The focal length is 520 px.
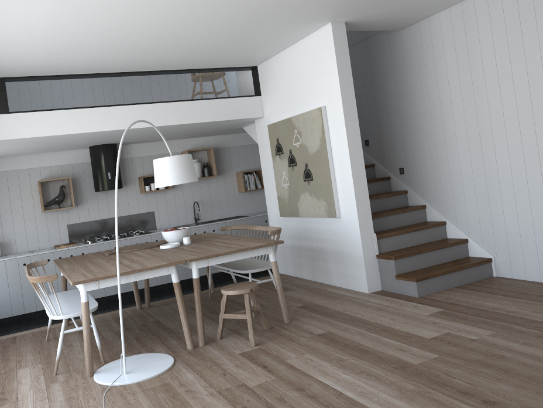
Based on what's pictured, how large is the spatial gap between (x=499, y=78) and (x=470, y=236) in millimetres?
1691

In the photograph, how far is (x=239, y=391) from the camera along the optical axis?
11.1ft

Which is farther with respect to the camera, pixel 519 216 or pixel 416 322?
pixel 519 216

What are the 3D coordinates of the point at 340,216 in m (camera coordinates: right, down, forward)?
(0.75, 0.13, 5.73)

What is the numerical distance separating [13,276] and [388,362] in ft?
17.2

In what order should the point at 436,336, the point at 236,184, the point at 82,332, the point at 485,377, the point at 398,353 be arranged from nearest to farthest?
the point at 485,377, the point at 398,353, the point at 436,336, the point at 82,332, the point at 236,184

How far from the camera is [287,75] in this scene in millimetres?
6284

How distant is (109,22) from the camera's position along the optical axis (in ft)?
14.1

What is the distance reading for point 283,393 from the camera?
10.8ft

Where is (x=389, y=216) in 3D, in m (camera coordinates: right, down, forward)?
(1.34, 0.13, 6.02)

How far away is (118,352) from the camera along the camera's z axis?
4.52 metres

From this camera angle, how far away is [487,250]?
561 centimetres

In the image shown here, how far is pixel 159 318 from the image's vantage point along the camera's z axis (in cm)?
554

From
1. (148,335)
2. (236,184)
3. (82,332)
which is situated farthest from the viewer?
(236,184)

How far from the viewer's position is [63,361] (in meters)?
4.44

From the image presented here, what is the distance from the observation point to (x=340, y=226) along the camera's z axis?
5.76 m

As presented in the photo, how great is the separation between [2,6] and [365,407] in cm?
362

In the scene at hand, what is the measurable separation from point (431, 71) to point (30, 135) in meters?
4.56

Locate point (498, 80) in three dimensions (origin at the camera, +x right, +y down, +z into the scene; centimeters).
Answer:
(220, -121, 516)

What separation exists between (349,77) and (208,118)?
2.01 meters

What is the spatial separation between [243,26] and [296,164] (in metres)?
1.87

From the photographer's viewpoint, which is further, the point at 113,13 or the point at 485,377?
the point at 113,13

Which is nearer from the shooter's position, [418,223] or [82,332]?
[82,332]
